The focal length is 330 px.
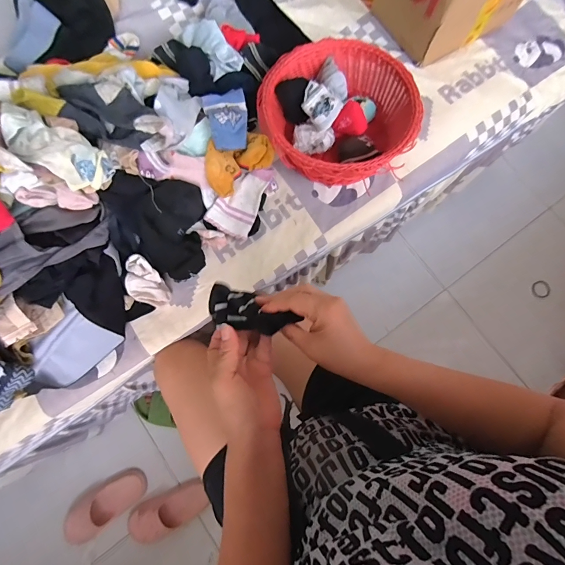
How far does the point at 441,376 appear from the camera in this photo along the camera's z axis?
357 mm

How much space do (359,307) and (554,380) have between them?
625 mm

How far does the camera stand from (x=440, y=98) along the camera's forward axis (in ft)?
2.246

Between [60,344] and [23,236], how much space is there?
0.172 m

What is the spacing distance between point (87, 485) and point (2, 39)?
109.7cm

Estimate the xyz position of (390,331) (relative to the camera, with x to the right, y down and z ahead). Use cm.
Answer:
(35.2, 15.9, 108.9)

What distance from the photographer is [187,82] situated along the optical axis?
1.921 feet

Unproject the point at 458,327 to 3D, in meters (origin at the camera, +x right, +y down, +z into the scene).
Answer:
(0.559, 0.142, 1.056)

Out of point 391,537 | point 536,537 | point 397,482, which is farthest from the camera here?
point 397,482

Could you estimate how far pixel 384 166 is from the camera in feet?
1.858

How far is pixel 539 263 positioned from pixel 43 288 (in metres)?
1.351

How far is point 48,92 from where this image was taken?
0.517 metres

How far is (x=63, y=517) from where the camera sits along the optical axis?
89.9cm

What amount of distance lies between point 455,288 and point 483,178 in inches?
17.01

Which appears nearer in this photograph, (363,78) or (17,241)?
(17,241)

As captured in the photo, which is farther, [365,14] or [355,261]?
[355,261]

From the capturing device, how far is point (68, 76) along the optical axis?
1.777 feet

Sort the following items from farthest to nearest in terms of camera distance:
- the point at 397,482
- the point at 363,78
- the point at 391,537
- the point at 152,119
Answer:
the point at 363,78
the point at 152,119
the point at 397,482
the point at 391,537

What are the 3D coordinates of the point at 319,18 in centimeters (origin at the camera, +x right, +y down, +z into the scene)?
(8.2, -58.4, 73.6)

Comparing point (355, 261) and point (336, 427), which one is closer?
point (336, 427)

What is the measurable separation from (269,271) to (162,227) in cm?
19.9

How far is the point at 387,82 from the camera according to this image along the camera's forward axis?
2.093 ft

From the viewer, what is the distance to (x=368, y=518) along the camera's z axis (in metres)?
0.277
